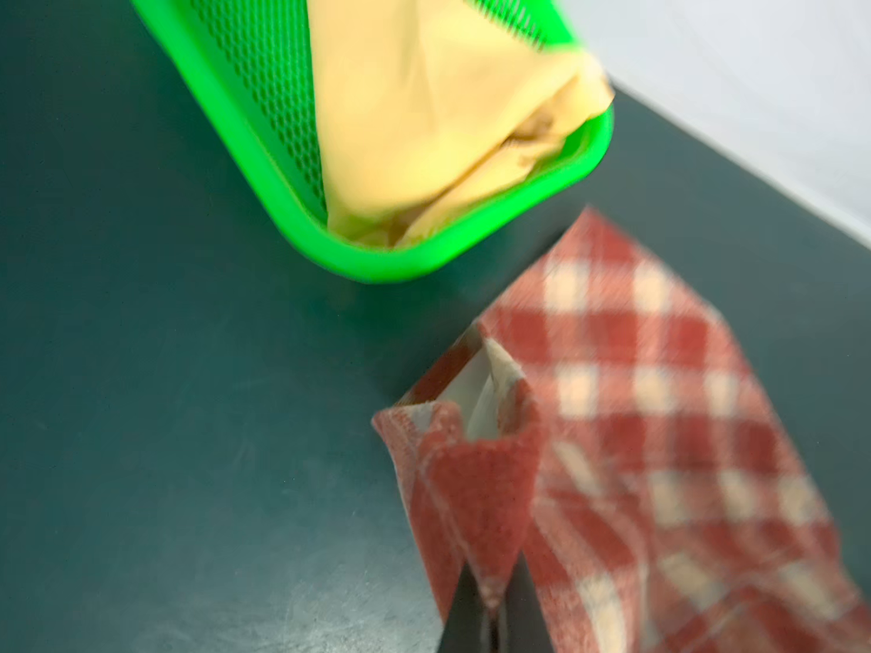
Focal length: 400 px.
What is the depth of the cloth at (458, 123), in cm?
28.9
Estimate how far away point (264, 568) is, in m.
0.25
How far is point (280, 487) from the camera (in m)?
0.26
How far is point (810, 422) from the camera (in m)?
0.44
